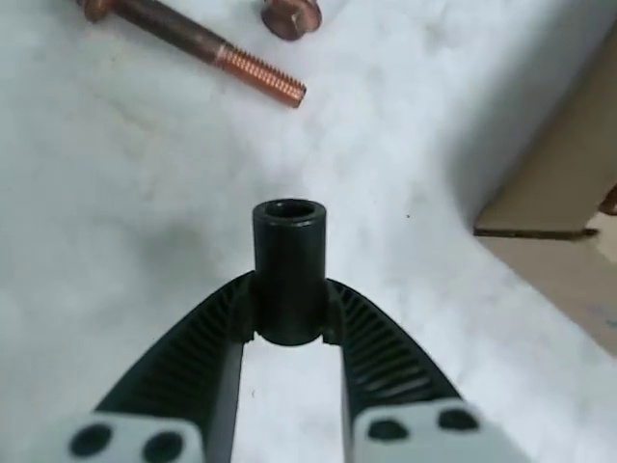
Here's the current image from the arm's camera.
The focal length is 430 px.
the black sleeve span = 4.1 cm.
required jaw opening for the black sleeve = 2.0 cm.
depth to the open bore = 12.5 cm.
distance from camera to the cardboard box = 11.3 cm.
